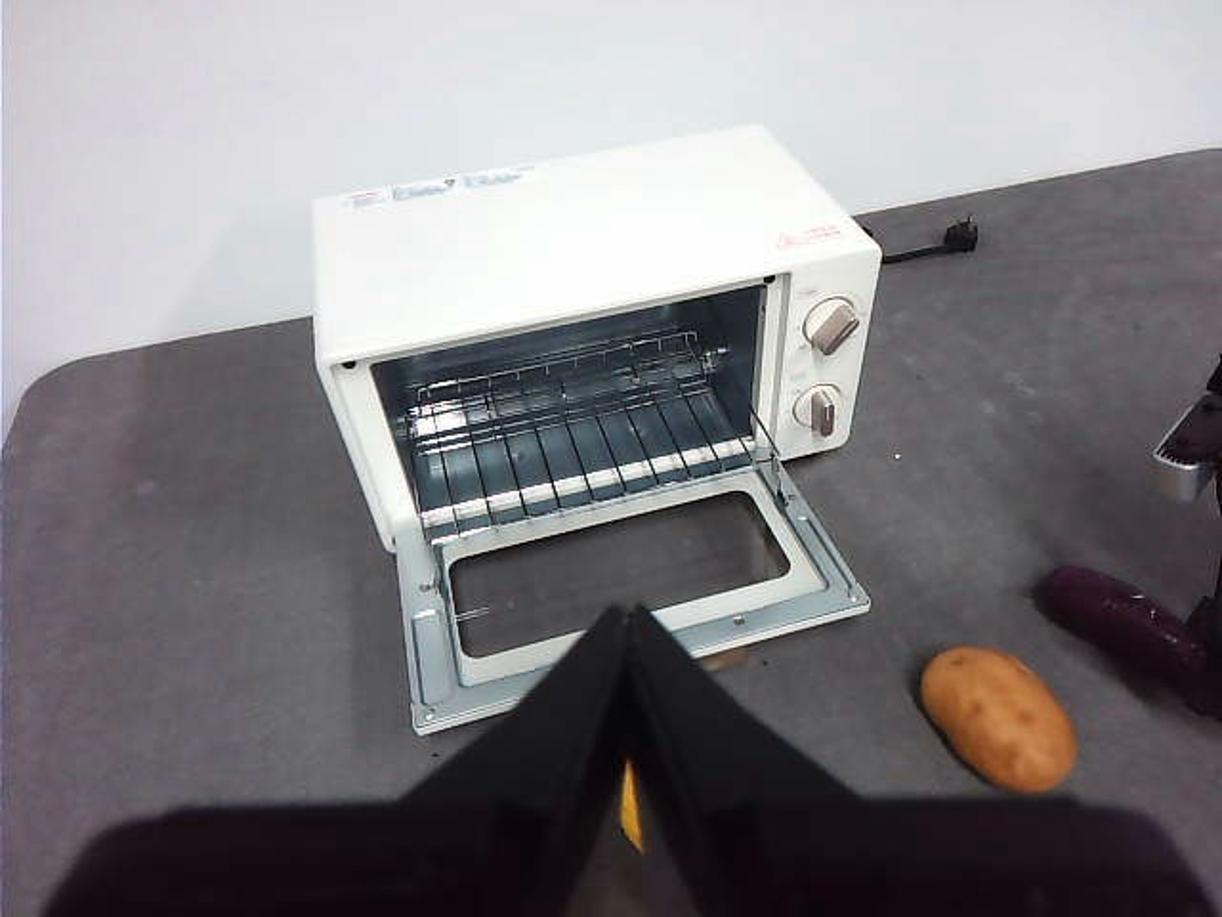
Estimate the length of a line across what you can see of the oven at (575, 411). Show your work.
Real size ~ 35.4 cm
Edges: (356, 470), (866, 335)
Size in the image = sqrt((866 - 356)**2 + (470 - 335)**2) = 528 px
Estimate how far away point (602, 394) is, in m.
0.722
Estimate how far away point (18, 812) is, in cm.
52.1
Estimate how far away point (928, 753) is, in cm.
52.4
